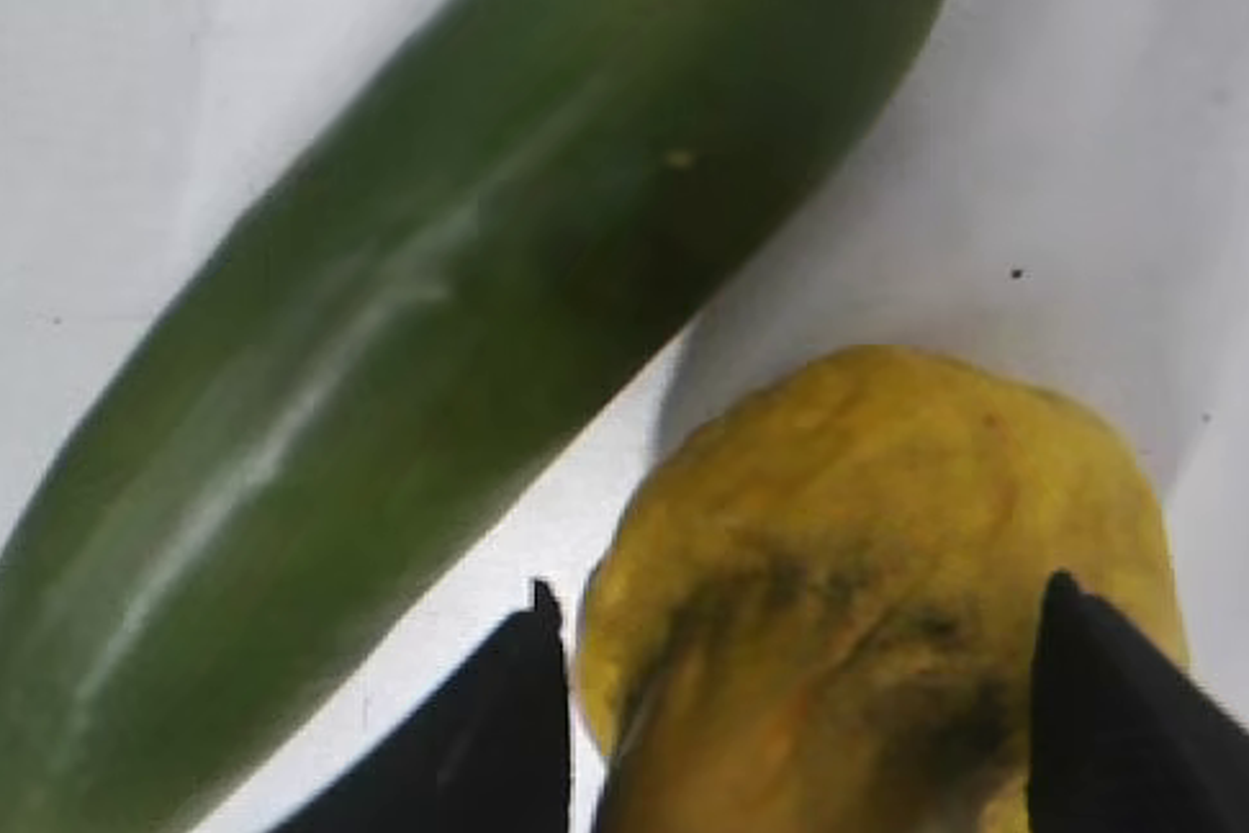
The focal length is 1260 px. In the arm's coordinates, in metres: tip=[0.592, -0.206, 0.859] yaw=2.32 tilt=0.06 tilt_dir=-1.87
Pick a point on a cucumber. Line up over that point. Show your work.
Cucumber: pixel (638, 88)
Where the gripper would land: (800, 686)
Offset right in the image ≈ -0.016 m
Offset up in the image ≈ 0.053 m
Image right, in the arm's axes = (cos(yaw), sin(yaw)) = (cos(2.32), sin(2.32)) = (-0.681, 0.732)
Image up, in the arm's axes = (-sin(yaw), cos(yaw)) = (-0.732, -0.681)
Move = offset right × image right + offset up × image up = -0.016 × (-0.681, 0.732) + 0.053 × (-0.732, -0.681) = (-0.028, -0.048) m
Target = tip + move = (0.592, -0.206) + (-0.028, -0.048) = (0.564, -0.254) m
Length of the move = √((-0.028)² + (-0.048)²) = 0.056 m
Lined up already (within 0.02 m)? 0.056 ≥ 0.02, so no
